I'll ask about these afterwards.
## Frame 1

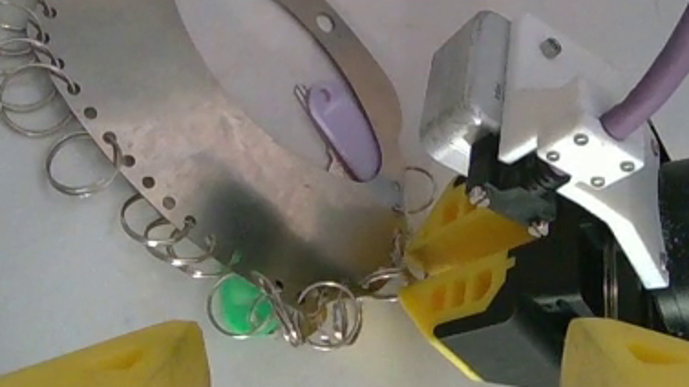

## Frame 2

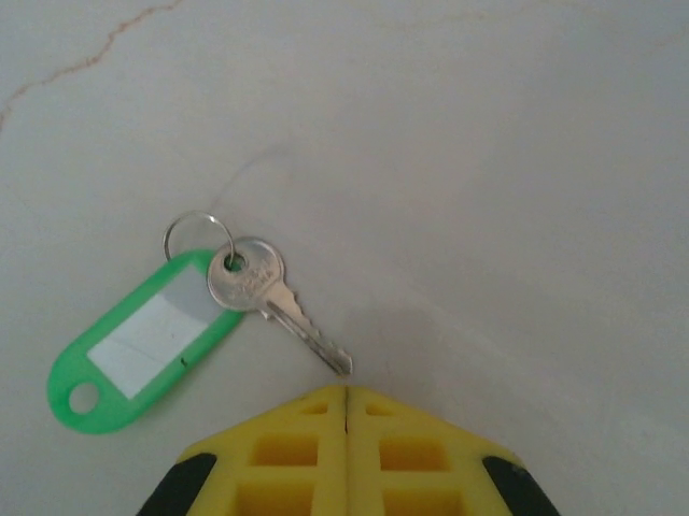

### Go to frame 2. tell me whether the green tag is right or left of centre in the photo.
Left.

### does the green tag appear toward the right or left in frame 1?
Left.

